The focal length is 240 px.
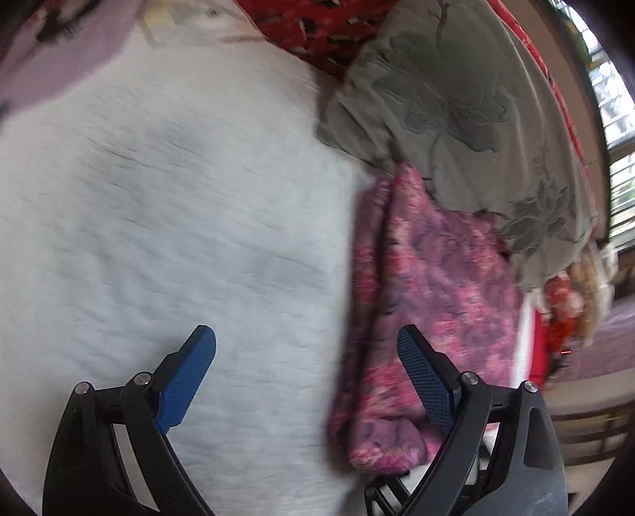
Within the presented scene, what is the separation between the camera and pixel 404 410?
131mm

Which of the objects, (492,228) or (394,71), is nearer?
(394,71)

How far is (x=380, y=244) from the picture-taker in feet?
0.55

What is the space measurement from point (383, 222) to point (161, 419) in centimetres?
17.4

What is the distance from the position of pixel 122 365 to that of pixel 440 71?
330 millimetres

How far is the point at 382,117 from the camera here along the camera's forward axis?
0.19 m

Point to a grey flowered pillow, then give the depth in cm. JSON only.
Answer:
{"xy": [456, 111], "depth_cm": 18.0}

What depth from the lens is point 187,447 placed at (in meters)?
0.09

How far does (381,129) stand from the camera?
0.20m

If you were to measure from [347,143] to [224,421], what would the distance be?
0.24m

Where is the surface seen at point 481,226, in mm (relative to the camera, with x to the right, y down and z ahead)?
(227, -46, 262)

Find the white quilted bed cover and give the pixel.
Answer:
(178, 218)

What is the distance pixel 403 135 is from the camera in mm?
199

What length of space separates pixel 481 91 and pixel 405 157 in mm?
125

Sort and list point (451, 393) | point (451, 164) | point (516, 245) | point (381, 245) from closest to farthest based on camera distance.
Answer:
point (451, 393) < point (381, 245) < point (451, 164) < point (516, 245)

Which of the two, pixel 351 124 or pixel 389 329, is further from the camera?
pixel 351 124

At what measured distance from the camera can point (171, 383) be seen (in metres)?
0.07

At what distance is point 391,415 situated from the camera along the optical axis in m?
0.13

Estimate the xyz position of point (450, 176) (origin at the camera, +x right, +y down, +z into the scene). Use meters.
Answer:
(0.154, -0.093, 0.222)
